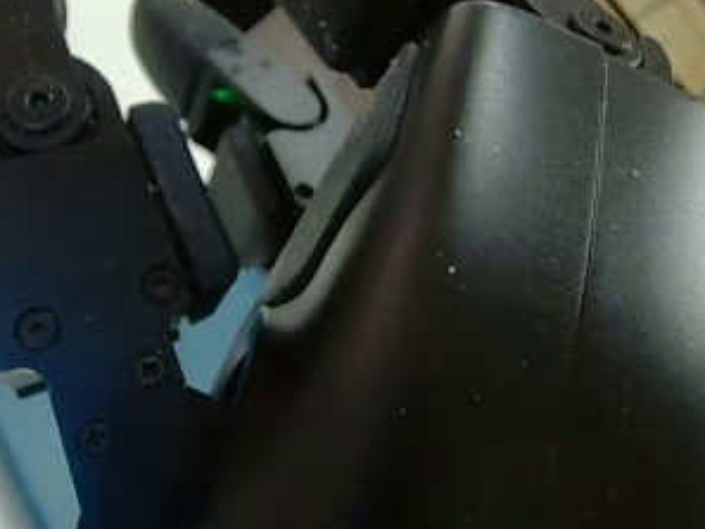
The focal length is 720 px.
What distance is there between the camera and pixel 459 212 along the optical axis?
5.9cm

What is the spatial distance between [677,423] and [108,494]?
0.047 meters

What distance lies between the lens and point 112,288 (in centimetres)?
7.0

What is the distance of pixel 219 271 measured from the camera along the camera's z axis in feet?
0.246

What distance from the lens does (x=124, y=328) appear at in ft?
0.227

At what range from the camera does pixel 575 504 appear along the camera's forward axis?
0.055 m

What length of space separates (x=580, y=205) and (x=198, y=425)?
0.039 metres

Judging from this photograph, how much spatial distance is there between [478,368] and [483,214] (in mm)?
12

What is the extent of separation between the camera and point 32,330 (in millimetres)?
67

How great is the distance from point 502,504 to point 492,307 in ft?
0.044

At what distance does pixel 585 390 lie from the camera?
57 mm

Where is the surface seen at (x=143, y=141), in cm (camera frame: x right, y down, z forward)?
(-2.3, -1.3, 7.6)

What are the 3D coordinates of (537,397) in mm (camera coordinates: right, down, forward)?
(13, 9, 56)

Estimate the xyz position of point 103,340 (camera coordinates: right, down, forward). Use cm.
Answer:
(-2.4, 0.7, 6.8)

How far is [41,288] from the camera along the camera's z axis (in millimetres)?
68

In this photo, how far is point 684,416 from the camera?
0.059m
